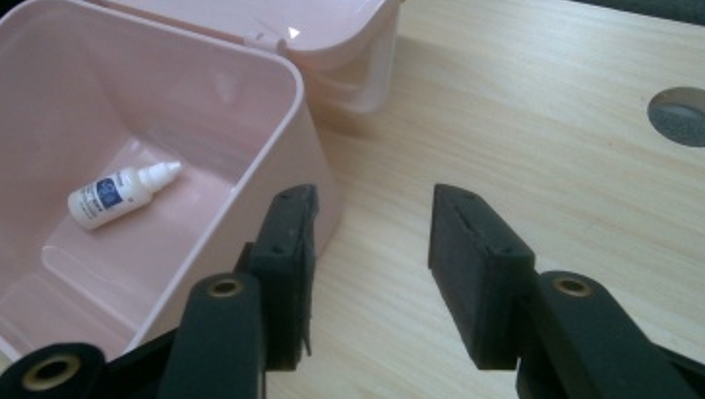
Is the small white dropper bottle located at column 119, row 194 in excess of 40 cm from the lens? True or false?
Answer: False.
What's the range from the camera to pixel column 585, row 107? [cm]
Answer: Pixel column 585, row 107 is at a depth of 29.7 cm.
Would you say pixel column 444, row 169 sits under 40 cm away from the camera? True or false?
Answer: True.
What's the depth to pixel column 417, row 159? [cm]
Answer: The camera sees pixel column 417, row 159 at a depth of 29.9 cm.
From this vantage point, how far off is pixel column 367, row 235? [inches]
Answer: Along the camera's viewing axis, pixel column 367, row 235 is 11.0 in out.
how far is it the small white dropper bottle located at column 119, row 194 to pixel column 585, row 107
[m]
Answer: Going straight from the small white dropper bottle located at column 119, row 194 to pixel column 585, row 107 covers 0.335 m.
